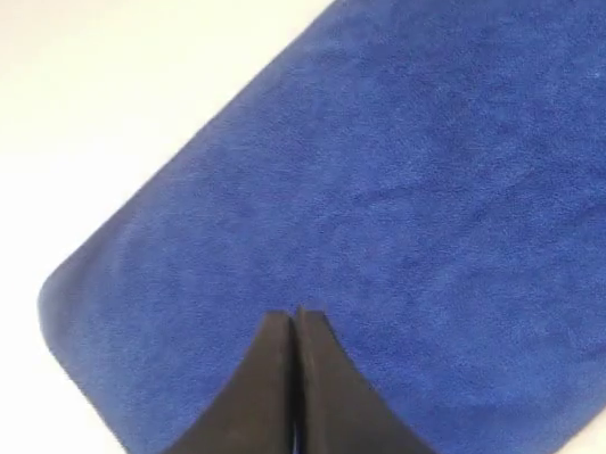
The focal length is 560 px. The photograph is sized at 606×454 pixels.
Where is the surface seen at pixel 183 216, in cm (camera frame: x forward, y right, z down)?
(38.9, -8.3, -0.7)

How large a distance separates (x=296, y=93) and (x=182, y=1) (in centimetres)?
12.8

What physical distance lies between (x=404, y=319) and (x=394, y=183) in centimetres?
8.4

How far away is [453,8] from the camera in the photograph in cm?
36.3

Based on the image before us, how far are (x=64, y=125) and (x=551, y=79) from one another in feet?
1.14

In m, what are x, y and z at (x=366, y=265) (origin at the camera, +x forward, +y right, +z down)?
(0.349, 0.039, 0.024)

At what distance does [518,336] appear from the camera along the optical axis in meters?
0.32

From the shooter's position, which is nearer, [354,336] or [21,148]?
[354,336]

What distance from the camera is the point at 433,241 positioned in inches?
13.45

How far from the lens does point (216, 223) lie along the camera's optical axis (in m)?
0.38

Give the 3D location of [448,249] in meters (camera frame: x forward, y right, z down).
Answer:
(0.338, 0.086, 0.013)

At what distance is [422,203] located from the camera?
1.143 feet

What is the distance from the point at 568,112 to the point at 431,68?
8.5cm

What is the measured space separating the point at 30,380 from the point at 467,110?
342 mm

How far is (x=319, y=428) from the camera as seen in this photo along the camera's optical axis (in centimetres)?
7.7

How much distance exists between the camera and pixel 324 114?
14.88 inches

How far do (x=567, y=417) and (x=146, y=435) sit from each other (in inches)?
9.67

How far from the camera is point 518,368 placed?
12.43 inches

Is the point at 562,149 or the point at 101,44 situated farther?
the point at 101,44

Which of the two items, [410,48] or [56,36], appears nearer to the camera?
[410,48]

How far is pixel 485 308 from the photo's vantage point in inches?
12.85
